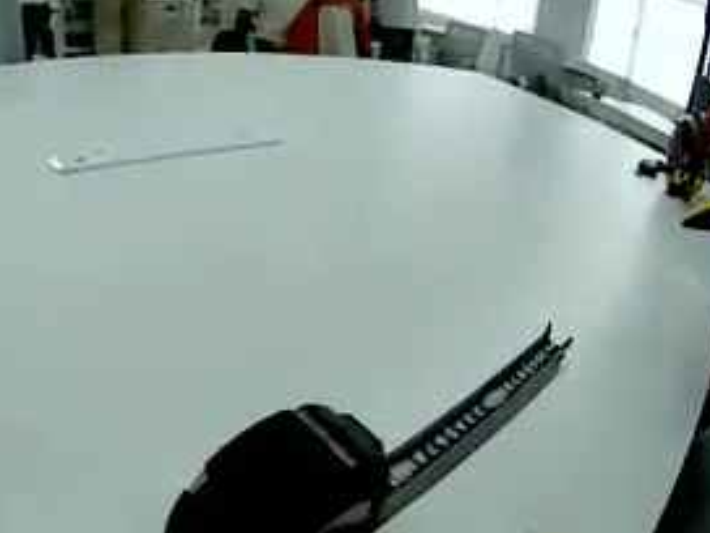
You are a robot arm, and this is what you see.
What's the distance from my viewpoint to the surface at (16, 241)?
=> Maybe 14.5 in.
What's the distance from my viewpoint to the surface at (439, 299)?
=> Maybe 16.8 in.
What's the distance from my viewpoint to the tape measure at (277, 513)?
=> Maybe 6.4 in.
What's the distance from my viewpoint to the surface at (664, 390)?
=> Maybe 15.4 in.
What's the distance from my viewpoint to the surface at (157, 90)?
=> Maybe 30.9 in.
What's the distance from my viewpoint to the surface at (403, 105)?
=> Maybe 38.1 in.
